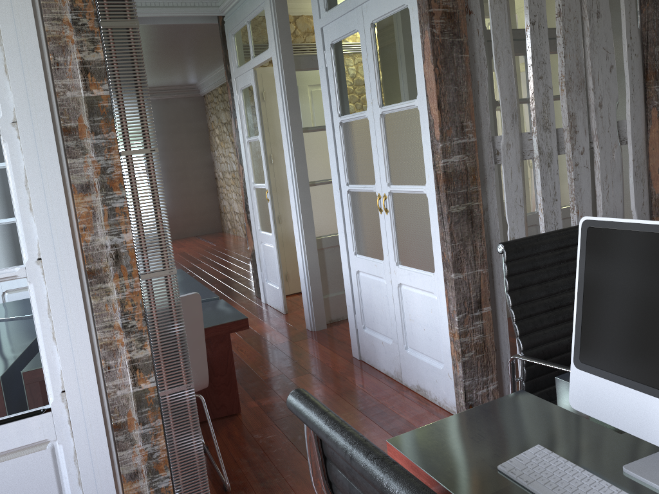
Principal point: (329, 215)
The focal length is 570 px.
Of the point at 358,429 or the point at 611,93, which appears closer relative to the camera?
the point at 611,93

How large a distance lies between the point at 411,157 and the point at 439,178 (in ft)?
2.26

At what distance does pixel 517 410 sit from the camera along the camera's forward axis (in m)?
1.40

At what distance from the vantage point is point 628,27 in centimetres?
269

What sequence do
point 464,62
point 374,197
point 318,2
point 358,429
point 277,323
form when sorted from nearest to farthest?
1. point 464,62
2. point 358,429
3. point 374,197
4. point 318,2
5. point 277,323

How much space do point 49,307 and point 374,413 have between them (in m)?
1.87

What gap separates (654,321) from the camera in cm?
107

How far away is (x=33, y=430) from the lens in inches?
69.4

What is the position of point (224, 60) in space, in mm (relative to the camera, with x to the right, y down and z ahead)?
(-1031, -1528, 5615)

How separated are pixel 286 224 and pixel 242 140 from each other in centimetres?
94

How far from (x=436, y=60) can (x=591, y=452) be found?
1483 millimetres

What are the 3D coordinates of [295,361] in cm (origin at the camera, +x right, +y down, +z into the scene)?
(-23, 101, 395)

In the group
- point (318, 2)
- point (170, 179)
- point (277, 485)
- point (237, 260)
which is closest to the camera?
point (277, 485)

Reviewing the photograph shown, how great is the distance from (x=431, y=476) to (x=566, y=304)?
114 cm

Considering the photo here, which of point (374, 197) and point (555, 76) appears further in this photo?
point (555, 76)

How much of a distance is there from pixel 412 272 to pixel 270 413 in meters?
1.12

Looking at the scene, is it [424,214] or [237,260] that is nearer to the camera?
[424,214]

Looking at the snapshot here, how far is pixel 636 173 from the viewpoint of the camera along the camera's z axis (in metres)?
2.77

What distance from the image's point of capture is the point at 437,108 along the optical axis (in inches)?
86.7

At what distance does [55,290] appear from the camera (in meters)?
1.76

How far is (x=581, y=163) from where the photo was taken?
8.55 feet

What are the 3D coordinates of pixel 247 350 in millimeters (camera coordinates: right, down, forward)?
(-616, 1020, 4278)

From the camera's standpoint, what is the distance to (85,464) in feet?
5.97
